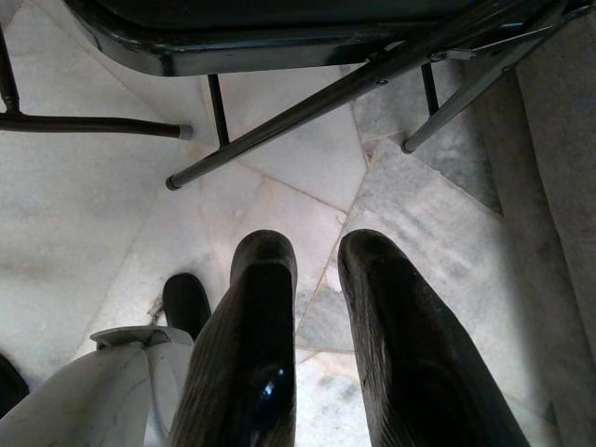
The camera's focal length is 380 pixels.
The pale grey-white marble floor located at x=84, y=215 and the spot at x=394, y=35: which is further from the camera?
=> the pale grey-white marble floor located at x=84, y=215
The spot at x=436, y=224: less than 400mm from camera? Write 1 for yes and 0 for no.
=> 0
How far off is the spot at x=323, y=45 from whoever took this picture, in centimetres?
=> approx. 21.8cm
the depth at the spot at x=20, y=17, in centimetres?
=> approx. 59.7cm
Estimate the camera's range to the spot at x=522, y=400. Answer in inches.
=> approx. 28.0in
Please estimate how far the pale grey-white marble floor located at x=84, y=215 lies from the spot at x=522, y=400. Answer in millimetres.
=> approx. 854mm
